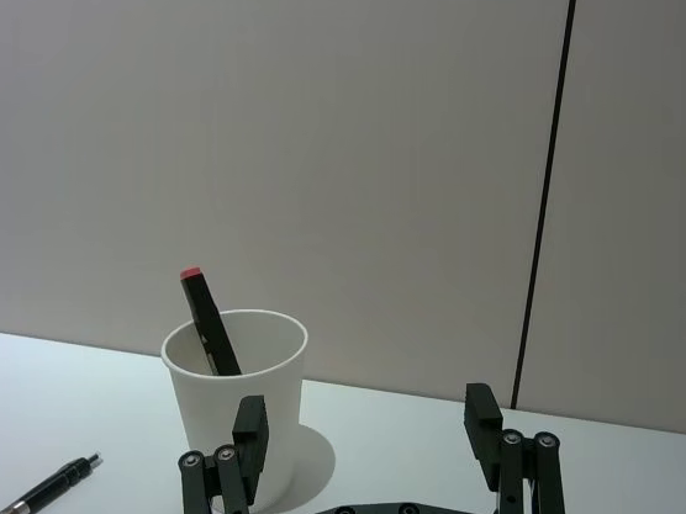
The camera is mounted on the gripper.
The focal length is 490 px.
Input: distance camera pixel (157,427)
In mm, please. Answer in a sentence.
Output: In this image, the depth of pixel (157,427) is roughly 408mm.
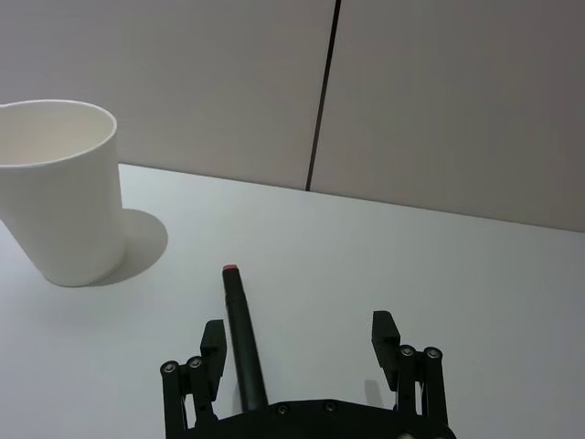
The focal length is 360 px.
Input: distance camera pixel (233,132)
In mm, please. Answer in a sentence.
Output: In this image, the depth of pixel (233,132) is roughly 368mm.
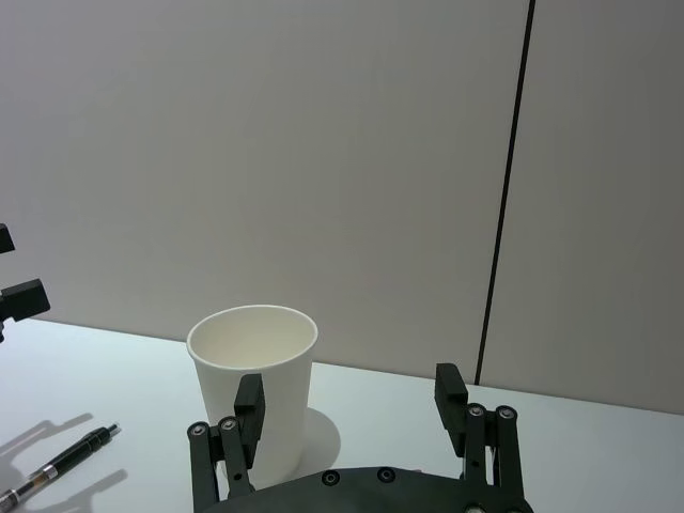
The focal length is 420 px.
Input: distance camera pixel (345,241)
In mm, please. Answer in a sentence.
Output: In this image, the depth of pixel (345,241) is roughly 409mm.
